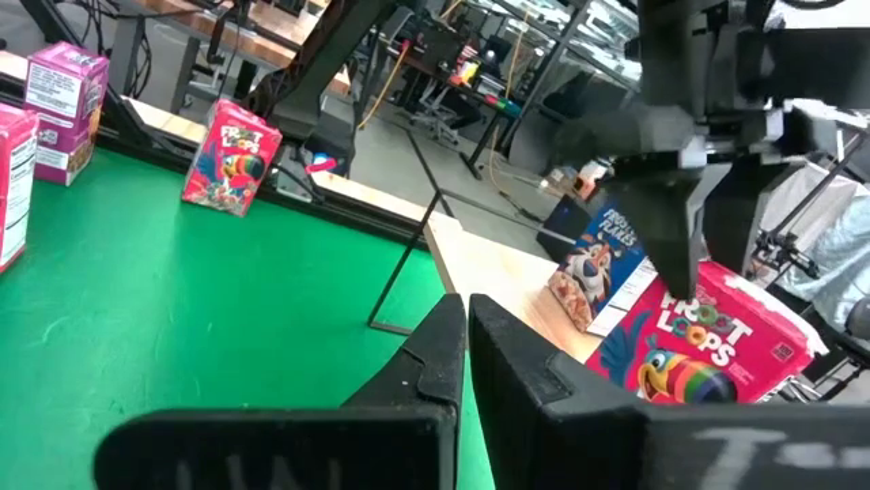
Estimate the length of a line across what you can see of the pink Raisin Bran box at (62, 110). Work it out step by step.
Actual span: about 13.6 cm
Edges: (54, 182), (71, 45)
Apparent span = sqrt((71 - 54)^2 + (182 - 45)^2) = 138 px
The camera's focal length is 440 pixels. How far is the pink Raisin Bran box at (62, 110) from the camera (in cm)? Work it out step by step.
Depth = focal length * actual span / apparent span = 440 * 13.6 / 138 = 43.4 cm
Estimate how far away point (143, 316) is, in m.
0.368
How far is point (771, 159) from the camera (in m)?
0.247
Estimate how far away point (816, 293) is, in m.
3.518
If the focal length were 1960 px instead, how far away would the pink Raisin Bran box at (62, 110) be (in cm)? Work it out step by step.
Depth = focal length * actual span / apparent span = 1960 * 13.6 / 138 = 193.2 cm
